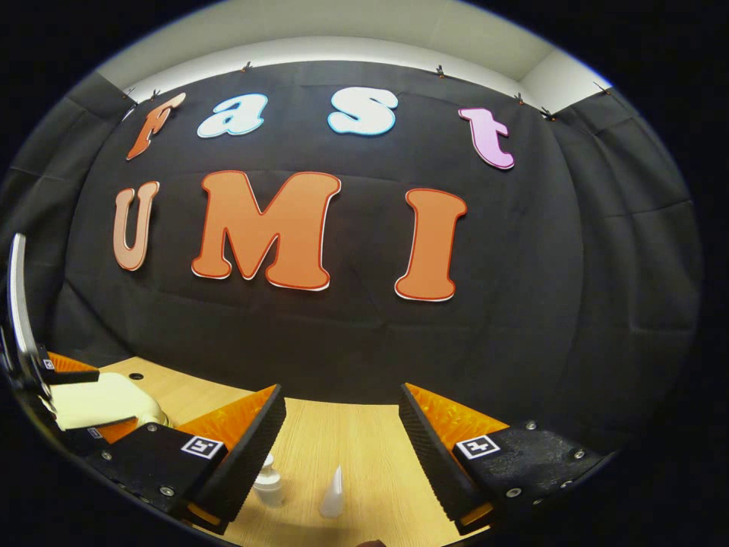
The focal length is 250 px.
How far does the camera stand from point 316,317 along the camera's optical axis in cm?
54.2

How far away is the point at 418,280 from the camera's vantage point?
0.56m

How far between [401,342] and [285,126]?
2.302 feet

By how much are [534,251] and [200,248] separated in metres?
0.93

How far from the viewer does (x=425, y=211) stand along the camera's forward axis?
555 mm

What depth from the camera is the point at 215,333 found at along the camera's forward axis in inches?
20.46

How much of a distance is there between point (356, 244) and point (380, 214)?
0.318 ft

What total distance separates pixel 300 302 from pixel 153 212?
52.3 cm

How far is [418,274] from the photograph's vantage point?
1.837 feet

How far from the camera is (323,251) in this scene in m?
0.53

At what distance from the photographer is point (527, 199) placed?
59.9 cm

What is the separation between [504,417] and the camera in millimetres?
599

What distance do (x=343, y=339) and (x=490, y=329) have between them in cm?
40.7

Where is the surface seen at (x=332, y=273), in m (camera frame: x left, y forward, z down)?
(0.071, 0.535, 0.001)

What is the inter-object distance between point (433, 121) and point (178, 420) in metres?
1.09

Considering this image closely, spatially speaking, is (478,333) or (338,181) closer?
(338,181)

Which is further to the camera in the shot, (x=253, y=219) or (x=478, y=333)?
(x=478, y=333)

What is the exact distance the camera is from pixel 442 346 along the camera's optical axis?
586mm

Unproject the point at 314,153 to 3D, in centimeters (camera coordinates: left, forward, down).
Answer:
(11.5, 51.8, -33.3)

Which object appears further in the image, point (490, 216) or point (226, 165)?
point (490, 216)

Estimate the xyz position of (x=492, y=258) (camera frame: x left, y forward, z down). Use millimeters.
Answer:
(-345, 589, -47)
